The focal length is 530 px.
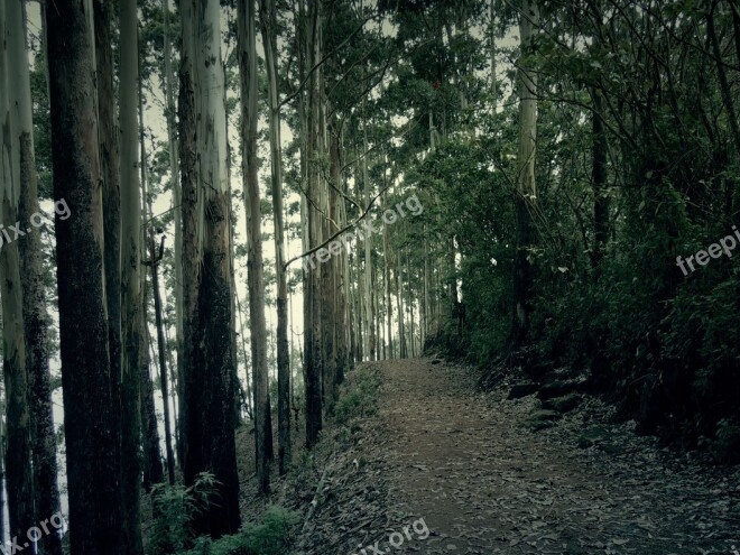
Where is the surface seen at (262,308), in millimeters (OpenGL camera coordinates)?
(-2096, -614, -10502)

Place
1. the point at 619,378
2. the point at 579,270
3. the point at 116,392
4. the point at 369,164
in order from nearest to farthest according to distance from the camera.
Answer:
the point at 116,392 → the point at 619,378 → the point at 579,270 → the point at 369,164

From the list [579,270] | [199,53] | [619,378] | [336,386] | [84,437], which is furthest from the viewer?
[336,386]

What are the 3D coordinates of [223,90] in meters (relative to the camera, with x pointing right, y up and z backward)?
(-1.88, 2.42, -6.88)

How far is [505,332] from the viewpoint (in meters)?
14.1

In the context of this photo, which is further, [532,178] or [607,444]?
[532,178]

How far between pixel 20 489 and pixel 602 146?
37.8 feet

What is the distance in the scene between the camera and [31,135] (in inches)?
280

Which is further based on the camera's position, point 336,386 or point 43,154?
point 336,386

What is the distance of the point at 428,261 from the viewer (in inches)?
1358

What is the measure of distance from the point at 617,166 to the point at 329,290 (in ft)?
31.1

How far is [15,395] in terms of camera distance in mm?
7588

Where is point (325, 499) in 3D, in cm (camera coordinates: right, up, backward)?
(-62, -314, -756)

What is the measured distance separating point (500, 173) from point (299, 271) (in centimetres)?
1982

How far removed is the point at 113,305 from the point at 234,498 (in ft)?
9.42

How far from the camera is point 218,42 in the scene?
677cm

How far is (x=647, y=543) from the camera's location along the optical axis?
412 cm

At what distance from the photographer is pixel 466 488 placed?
19.7 feet

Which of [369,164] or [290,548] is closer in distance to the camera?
[290,548]

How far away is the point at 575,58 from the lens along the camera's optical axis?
687 centimetres

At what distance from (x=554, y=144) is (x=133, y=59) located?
9.51 m

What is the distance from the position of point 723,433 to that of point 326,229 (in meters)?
12.3

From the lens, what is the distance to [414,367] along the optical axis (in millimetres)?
21873
